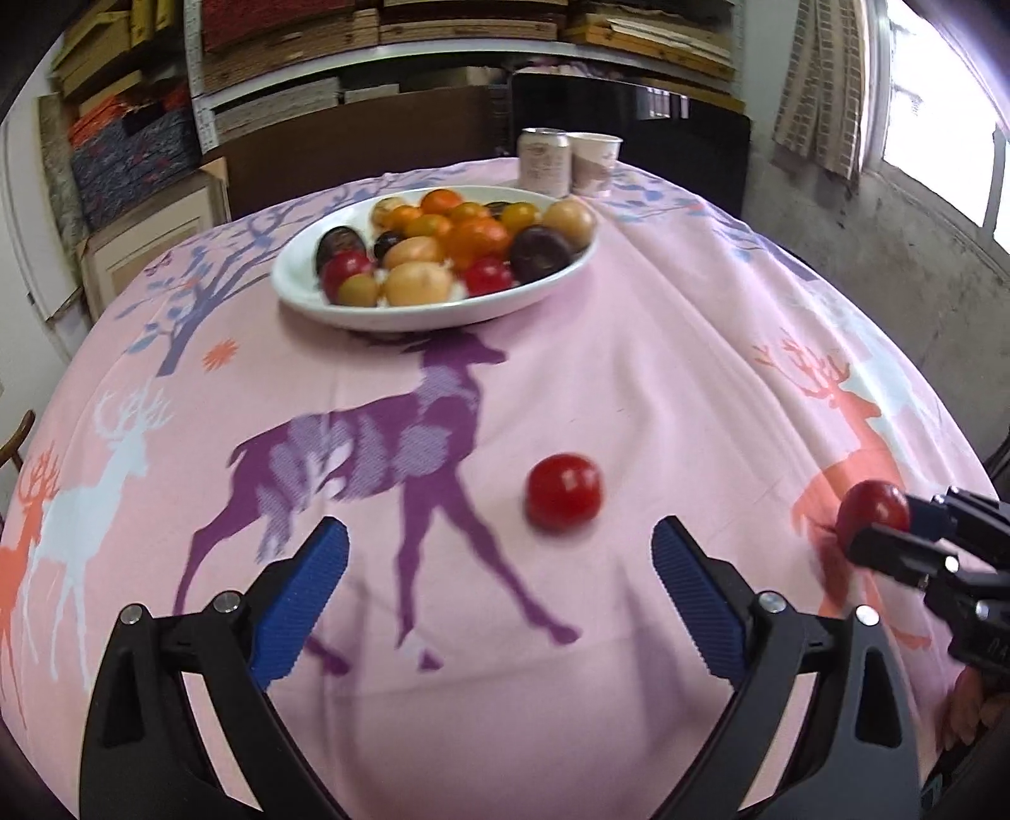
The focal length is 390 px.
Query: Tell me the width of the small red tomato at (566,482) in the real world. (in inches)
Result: About 1.1 in
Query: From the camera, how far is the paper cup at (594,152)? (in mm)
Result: About 388 mm
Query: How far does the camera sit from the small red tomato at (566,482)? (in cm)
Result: About 14.0 cm
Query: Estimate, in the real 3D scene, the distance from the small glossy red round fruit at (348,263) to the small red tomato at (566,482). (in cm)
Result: About 18.8 cm
